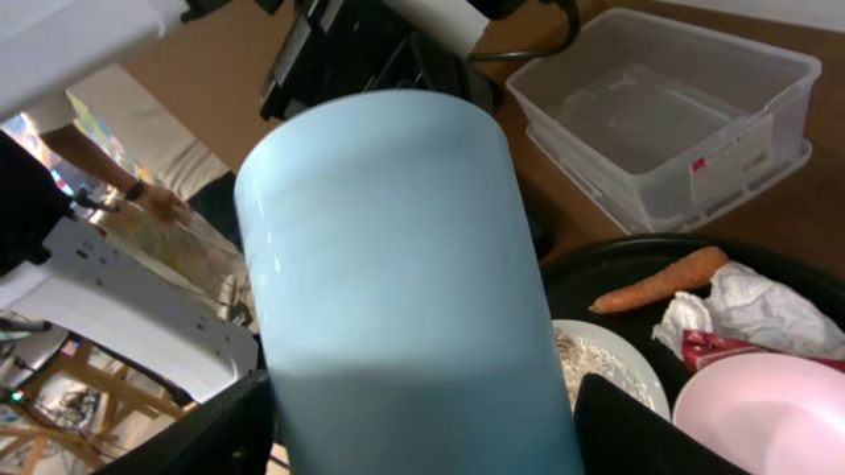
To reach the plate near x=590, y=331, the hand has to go right.
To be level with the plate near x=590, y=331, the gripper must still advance 265 mm.
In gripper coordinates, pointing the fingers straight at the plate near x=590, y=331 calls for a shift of 164 mm right and 183 mm down.
